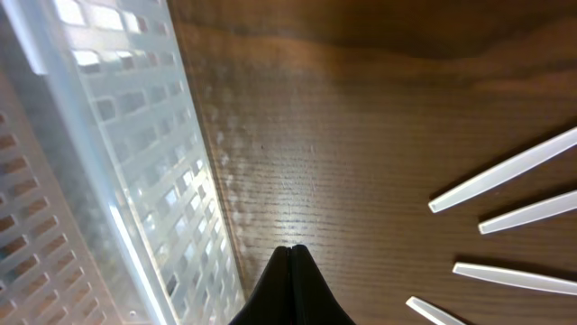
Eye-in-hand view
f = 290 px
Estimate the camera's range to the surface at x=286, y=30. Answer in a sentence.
Relative to the camera, the surface at x=286, y=30 sits at a depth of 146 millimeters.

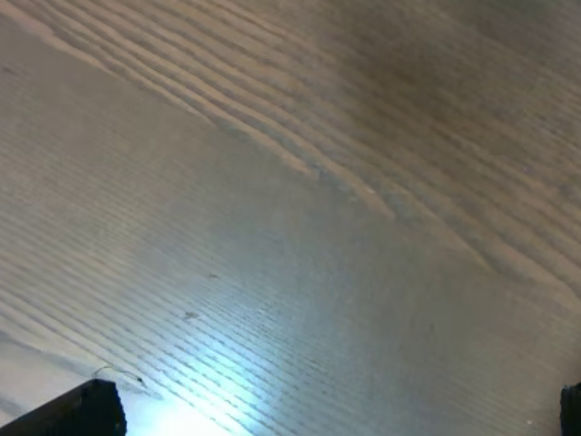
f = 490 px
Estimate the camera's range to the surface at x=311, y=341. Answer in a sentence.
Relative to the camera, the surface at x=311, y=341 sits at a depth of 331 millimeters.

